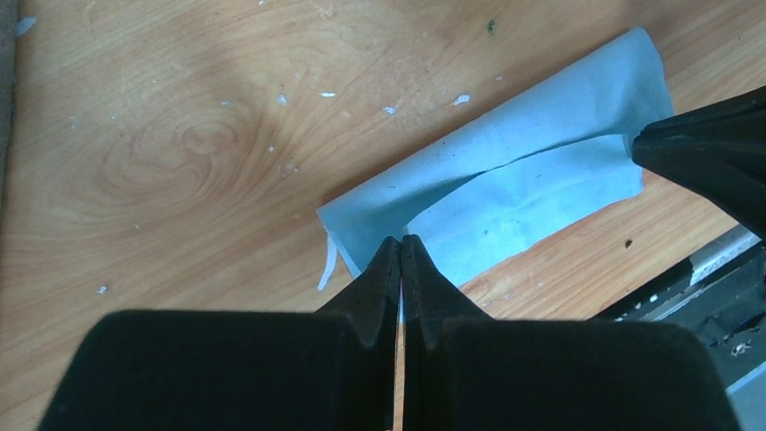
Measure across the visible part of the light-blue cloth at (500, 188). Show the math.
Real span ~ 14.0 cm
Opposite edges: (352, 273), (668, 93)
Span in the image = sqrt((668 - 352)**2 + (273 - 93)**2) = 364 px
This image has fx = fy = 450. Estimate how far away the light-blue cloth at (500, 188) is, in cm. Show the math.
Distance = focal length * real span / span in the image = 450 * 14.0 / 364 = 17.3 cm
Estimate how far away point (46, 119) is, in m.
0.120
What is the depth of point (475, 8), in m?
0.146
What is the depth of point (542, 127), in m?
0.164
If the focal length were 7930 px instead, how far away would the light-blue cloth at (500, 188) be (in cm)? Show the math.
Distance = focal length * real span / span in the image = 7930 * 14.0 / 364 = 305.0 cm
